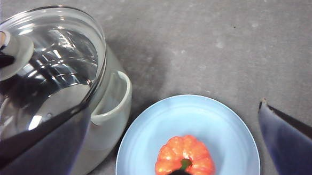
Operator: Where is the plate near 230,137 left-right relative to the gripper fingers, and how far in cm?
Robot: right 8.3cm
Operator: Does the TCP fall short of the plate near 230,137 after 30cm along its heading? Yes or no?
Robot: no
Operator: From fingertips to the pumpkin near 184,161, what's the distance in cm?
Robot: around 19.3cm
